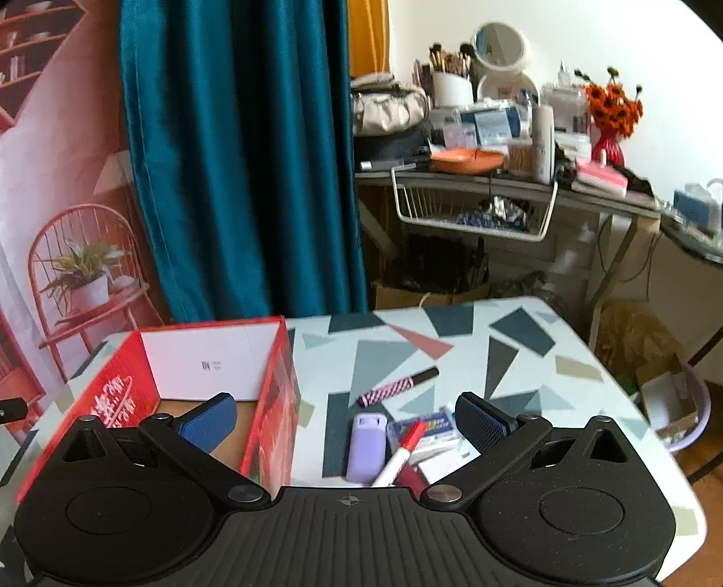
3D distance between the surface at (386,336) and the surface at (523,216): 41.8 cm.
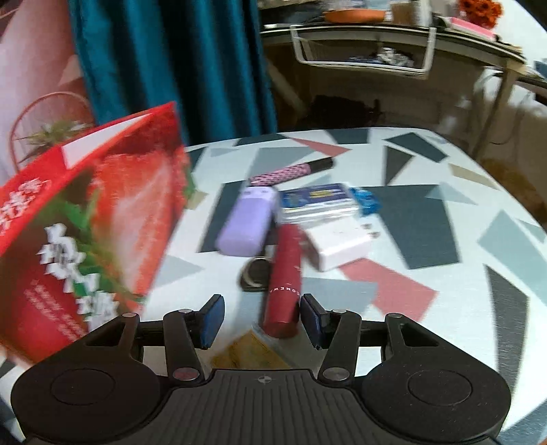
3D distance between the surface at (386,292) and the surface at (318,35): 64.1 cm.
